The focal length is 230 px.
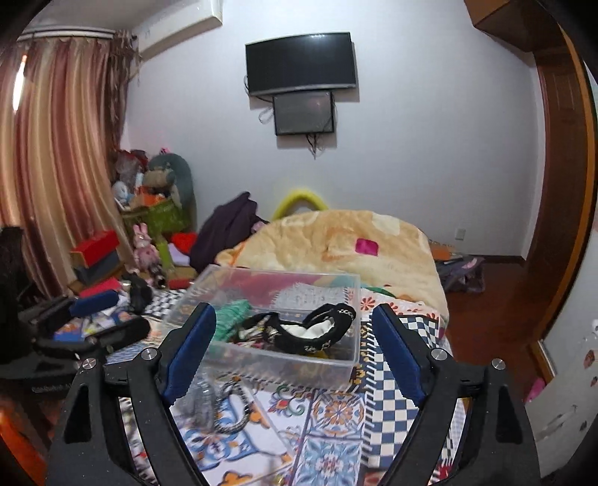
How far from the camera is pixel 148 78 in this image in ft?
4.537

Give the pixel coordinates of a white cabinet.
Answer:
(561,403)

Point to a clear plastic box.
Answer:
[347,359]

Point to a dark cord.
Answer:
(234, 424)

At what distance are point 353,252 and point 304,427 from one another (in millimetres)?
621

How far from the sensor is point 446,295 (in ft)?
4.076

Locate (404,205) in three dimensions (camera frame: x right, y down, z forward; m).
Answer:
(0.805, -0.310, 1.512)

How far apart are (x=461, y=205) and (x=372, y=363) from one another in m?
1.695

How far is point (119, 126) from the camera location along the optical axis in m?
1.499

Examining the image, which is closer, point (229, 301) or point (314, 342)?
point (314, 342)

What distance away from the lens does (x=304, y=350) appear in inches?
9.15

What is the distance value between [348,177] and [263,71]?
0.964 meters

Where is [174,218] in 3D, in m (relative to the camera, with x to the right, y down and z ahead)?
(-0.928, -0.233, 1.642)

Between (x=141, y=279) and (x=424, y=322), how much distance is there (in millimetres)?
943

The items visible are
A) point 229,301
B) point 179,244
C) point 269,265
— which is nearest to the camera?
point 229,301

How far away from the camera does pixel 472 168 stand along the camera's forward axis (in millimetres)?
1246

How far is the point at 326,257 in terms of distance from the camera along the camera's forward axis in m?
0.775

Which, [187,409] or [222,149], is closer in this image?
[187,409]

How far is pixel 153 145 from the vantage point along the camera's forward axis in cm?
167.1

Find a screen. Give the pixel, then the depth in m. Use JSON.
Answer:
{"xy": [301, 67], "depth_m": 1.170}

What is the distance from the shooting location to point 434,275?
26.20 inches
